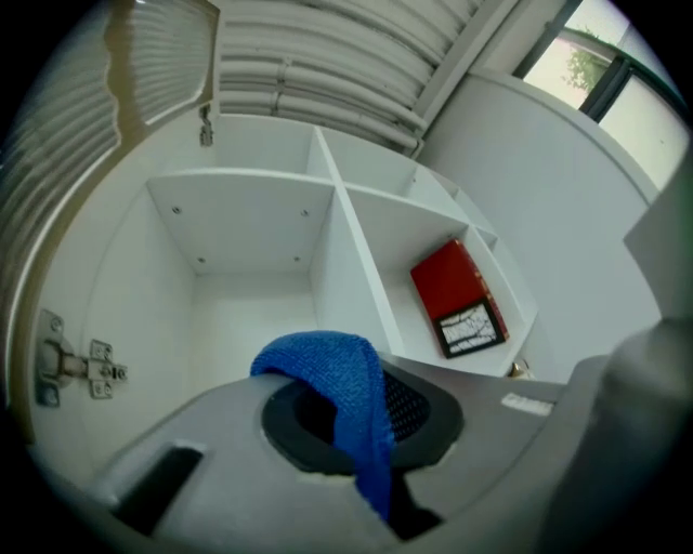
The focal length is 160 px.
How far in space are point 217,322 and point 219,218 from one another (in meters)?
0.211

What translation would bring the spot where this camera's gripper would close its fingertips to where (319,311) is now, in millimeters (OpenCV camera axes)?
(-71, 18, 218)

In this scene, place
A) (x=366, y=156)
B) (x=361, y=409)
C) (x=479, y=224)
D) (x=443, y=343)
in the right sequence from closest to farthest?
(x=361, y=409) < (x=443, y=343) < (x=366, y=156) < (x=479, y=224)

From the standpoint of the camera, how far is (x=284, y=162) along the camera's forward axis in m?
0.412

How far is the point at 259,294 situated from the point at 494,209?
3.998ft

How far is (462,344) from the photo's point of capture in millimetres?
338

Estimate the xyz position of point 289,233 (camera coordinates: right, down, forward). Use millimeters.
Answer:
(-109, -78, 279)

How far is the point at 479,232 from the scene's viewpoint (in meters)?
0.453

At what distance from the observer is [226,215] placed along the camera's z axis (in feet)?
0.675

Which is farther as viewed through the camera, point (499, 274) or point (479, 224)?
point (479, 224)

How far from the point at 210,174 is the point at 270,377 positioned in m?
0.235

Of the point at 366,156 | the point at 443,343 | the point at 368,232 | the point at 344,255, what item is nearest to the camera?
the point at 344,255

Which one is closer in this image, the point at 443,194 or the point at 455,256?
the point at 455,256

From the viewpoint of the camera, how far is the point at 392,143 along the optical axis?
0.963 m

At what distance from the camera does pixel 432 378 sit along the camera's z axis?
2.72 inches

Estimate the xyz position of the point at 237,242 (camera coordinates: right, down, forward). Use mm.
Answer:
(-204, -60, 259)

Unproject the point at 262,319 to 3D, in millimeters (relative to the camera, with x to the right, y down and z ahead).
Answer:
(-187, 93, 317)

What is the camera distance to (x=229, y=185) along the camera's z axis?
169mm

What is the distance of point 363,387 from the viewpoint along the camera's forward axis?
0.070 metres

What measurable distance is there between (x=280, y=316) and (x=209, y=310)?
156mm

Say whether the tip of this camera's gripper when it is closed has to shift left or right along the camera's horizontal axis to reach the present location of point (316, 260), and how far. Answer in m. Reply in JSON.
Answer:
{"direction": "left", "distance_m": 0.077}

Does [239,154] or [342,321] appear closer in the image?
[342,321]

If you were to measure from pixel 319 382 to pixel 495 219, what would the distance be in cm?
117.2

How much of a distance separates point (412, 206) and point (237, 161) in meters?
0.488

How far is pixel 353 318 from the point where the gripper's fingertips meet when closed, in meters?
0.084

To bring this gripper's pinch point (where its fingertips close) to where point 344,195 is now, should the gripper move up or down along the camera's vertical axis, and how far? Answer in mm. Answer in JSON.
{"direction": "up", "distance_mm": 167}

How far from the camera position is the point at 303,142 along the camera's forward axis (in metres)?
0.378
